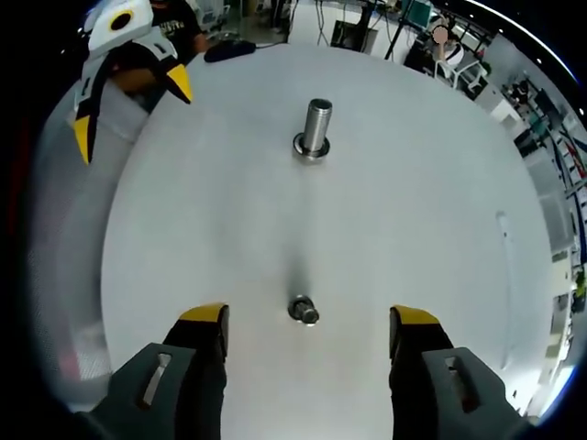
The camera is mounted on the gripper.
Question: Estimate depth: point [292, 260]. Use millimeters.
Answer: 155 millimeters.

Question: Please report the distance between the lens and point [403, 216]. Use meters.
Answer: 0.179 meters.

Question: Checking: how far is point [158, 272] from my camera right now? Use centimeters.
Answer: 13.9 centimeters.

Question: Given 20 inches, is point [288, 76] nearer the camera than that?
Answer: Yes.

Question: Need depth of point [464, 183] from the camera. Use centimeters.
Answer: 21.3 centimeters.

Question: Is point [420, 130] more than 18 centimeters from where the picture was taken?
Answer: Yes.

